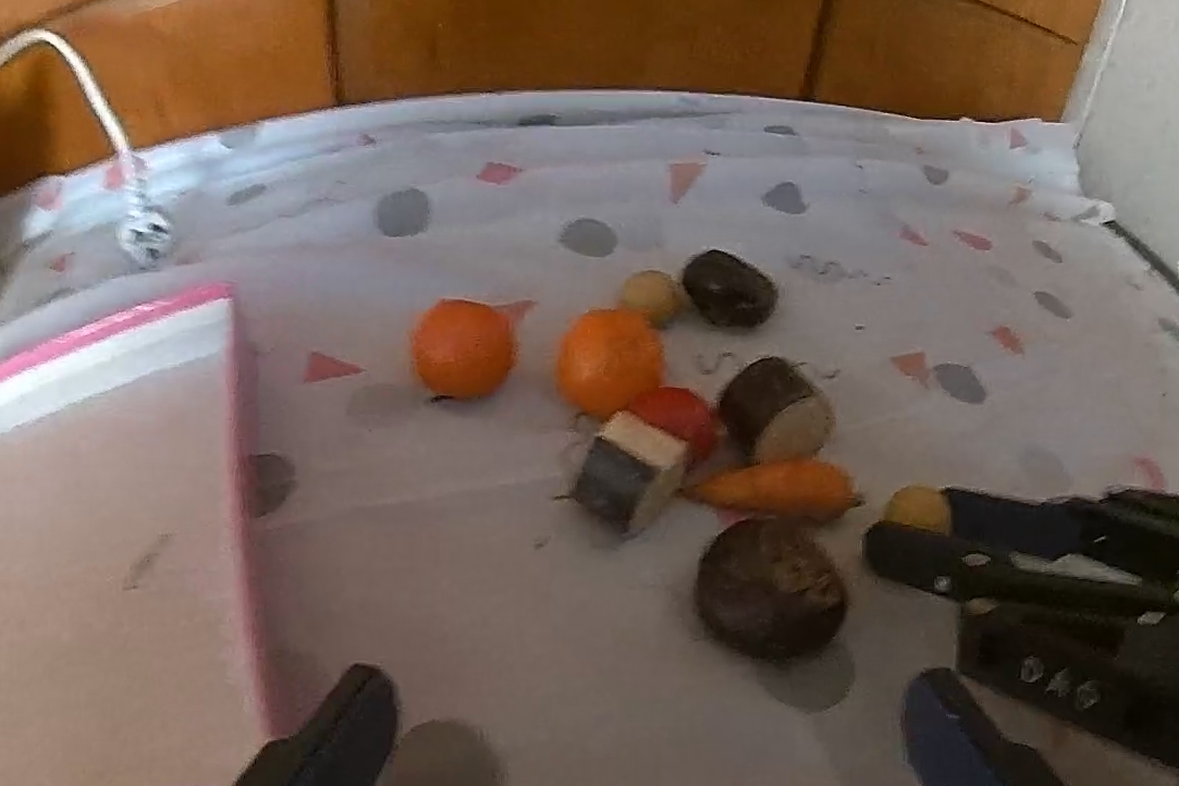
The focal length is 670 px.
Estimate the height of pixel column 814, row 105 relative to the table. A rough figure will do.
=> 30 millimeters
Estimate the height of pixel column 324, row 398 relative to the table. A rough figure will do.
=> 0 millimeters
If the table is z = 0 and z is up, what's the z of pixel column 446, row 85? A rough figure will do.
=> 36 millimeters
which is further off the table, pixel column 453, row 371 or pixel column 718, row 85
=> Pixel column 718, row 85
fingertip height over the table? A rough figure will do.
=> 46 millimeters
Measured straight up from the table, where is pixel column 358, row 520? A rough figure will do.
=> 0 millimeters
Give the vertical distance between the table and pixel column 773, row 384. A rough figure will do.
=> 28 millimeters
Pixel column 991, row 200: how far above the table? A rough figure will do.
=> 19 millimeters
